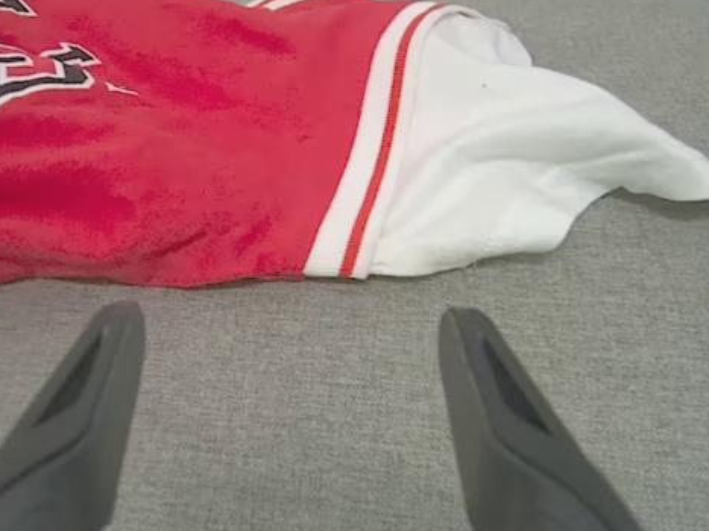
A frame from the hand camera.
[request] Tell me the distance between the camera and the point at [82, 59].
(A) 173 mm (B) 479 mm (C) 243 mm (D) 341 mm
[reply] C
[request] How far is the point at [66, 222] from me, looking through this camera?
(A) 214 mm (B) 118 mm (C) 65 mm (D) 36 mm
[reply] A
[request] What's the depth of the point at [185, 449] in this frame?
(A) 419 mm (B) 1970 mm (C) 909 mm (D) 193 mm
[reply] D
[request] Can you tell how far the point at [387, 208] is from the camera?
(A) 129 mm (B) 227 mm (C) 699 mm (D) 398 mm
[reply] B
